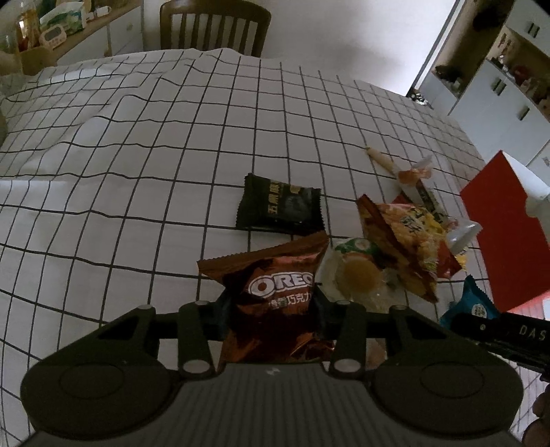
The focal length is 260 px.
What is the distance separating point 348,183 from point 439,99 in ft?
9.057

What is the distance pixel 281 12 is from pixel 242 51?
23.7 centimetres

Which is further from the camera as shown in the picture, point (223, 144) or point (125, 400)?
point (223, 144)

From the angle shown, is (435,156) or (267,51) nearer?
(435,156)

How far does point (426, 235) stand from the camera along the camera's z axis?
184 mm

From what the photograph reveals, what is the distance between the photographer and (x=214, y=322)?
0.097 metres

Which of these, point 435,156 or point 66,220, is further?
point 435,156

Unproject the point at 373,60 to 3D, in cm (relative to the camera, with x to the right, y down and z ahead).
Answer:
(46.5, -77.4, 92.4)

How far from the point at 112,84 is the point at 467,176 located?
631mm

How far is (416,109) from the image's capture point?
0.449 m

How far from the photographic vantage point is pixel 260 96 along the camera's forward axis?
336 mm

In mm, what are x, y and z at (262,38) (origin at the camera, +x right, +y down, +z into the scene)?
(-37, -687, 740)

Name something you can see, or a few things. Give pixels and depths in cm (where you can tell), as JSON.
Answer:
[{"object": "brown Oreo packet", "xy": [275, 275], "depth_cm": 13.1}, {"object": "black packet", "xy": [280, 208], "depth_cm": 21.1}, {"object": "clear-wrapped cake", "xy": [358, 272]}, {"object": "yellow-red chip bag", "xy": [409, 241], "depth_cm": 17.9}, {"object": "checked table", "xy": [138, 172], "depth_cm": 23.0}]

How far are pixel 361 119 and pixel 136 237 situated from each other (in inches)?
13.90

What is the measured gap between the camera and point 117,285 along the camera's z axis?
173mm

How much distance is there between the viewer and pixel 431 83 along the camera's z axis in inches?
82.54

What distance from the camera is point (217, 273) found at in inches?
5.17

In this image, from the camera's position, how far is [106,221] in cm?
19.7
